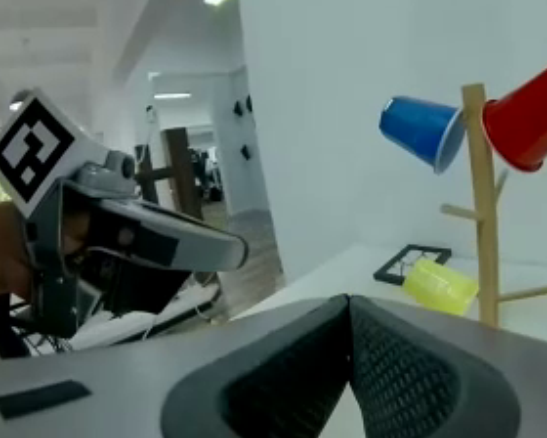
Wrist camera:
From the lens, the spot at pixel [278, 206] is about 107.3 centimetres away.
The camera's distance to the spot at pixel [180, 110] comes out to 460.9 centimetres.
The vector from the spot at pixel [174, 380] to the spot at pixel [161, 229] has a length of 13.6 centimetres.
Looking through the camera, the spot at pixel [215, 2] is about 313.3 centimetres away.
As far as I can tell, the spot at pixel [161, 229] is 19.4 centimetres from the camera.
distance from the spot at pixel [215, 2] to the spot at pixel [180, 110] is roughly 187.5 centimetres
